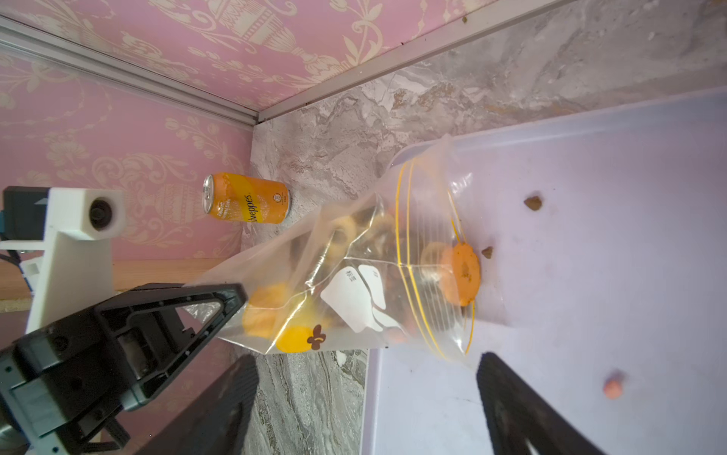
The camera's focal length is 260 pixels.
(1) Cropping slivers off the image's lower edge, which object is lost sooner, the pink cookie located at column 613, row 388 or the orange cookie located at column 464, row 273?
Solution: The pink cookie.
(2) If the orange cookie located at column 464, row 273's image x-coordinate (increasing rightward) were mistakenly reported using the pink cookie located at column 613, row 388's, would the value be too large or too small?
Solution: Too large.
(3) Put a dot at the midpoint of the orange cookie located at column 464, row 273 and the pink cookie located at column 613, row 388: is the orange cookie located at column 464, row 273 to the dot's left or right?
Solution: Left.
